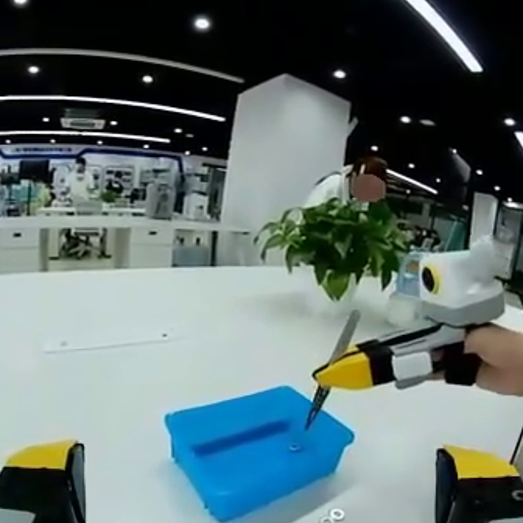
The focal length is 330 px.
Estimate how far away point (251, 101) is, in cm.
339.1
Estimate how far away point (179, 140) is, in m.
5.378
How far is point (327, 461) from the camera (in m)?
0.300
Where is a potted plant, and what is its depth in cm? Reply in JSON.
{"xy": [347, 240], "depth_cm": 72.7}
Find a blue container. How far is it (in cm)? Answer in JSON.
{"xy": [248, 453], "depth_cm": 33.6}
